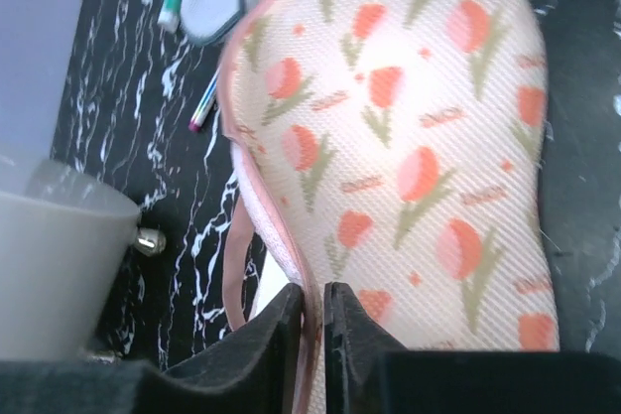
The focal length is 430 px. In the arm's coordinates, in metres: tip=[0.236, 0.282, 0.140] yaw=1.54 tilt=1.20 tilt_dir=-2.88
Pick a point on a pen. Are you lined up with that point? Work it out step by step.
Pen: at (196, 126)
Going straight down, the gripper lands at: (449, 309)
Error right in the picture ≈ -0.225 m
Error up in the picture ≈ 0.179 m
Picture right, in the arm's axes = (cos(yaw), sin(yaw)) = (cos(1.54), sin(1.54)) = (0.031, 1.000)
Picture up, in the arm's axes = (-sin(yaw), cos(yaw)) = (-1.000, 0.031)
Move = error right × picture right + error up × picture up = -0.225 × (0.031, 1.000) + 0.179 × (-1.000, 0.031) = (-0.186, -0.219) m
Goal = tip + move = (0.236, 0.282) + (-0.186, -0.219) = (0.050, 0.063) m
Distance to move = √((-0.186)² + (-0.219)²) = 0.287 m
Lined up (within 0.02 m)? 0.287 ≥ 0.02, so no
